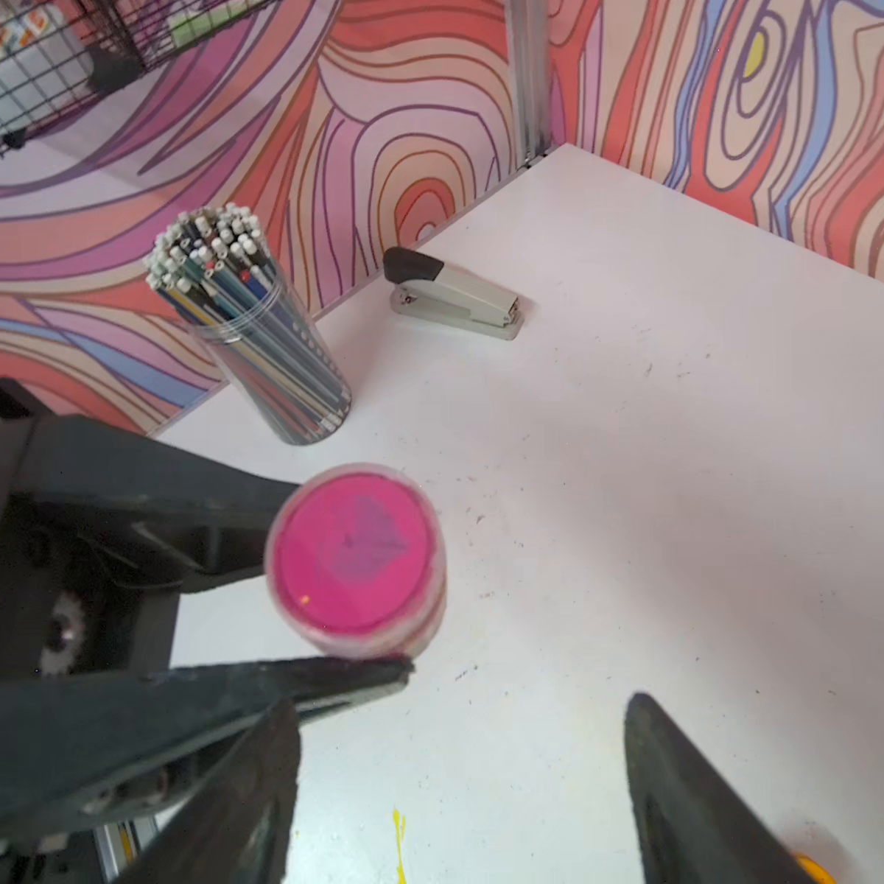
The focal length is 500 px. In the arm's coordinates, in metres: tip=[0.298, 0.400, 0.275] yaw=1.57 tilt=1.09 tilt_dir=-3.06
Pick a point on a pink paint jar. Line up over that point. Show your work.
Pink paint jar: pixel (353, 499)
Spot straight below the gripper: (530, 790)
Error right in the picture: about -0.020 m
Error up in the picture: about 0.034 m
Picture right, in the arm's axes = (cos(yaw), sin(yaw)) = (cos(1.57), sin(1.57)) = (0.001, 1.000)
Picture up, in the arm's axes = (-sin(yaw), cos(yaw)) = (-1.000, 0.001)
Move = error right * picture right + error up * picture up = -0.020 * (0.001, 1.000) + 0.034 * (-1.000, 0.001) = (-0.034, -0.020) m
Goal = tip + move = (0.298, 0.400) + (-0.034, -0.020) = (0.264, 0.380) m
Distance to move = sqrt((-0.034)^2 + (-0.020)^2) = 0.039 m
Lined up before the move (within 0.02 m)? 0.039 >= 0.02, so no
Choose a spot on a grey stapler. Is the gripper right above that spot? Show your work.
Grey stapler: pixel (442, 292)
Spot straight below the gripper: (530, 790)
Error right in the picture: about -0.061 m
Error up in the picture: about 0.385 m
Picture right, in the arm's axes = (cos(yaw), sin(yaw)) = (cos(1.57), sin(1.57)) = (0.001, 1.000)
Picture up, in the arm's axes = (-sin(yaw), cos(yaw)) = (-1.000, 0.001)
Move = error right * picture right + error up * picture up = -0.061 * (0.001, 1.000) + 0.385 * (-1.000, 0.001) = (-0.385, -0.061) m
Goal = tip + move = (0.298, 0.400) + (-0.385, -0.061) = (-0.087, 0.339) m
Distance to move = sqrt((-0.385)^2 + (-0.061)^2) = 0.390 m
Lined up (within 0.02 m)? 0.390 >= 0.02, so no
